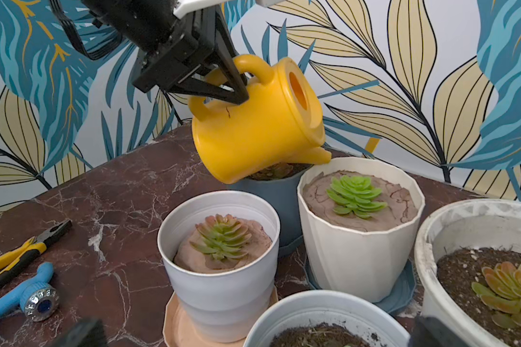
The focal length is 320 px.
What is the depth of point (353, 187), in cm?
37.2
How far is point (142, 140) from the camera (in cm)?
87.9
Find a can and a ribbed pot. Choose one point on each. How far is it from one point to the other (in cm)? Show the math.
Can: at (251, 124), depth ~ 32.1 cm
Ribbed pot: at (361, 259), depth ~ 32.8 cm
Gap in the image plane ~ 16.8 cm
Depth gap = 32.8 - 32.1 = 0.7 cm
Distance = sqrt(gap in the image plane**2 + depth gap**2) = sqrt(16.8**2 + 0.7**2) = 16.8 cm
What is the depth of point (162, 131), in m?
0.920
